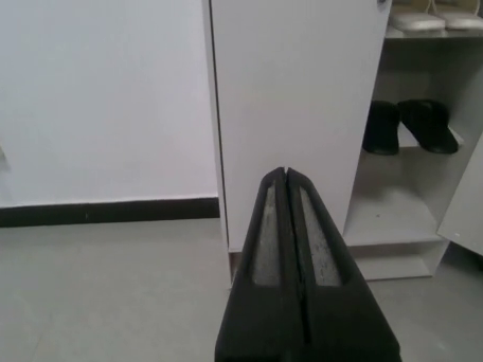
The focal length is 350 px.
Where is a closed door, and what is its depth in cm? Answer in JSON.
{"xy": [289, 95], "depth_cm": 54.7}
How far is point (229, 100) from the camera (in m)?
0.538
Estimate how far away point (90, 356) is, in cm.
76.1
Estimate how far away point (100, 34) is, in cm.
73.3
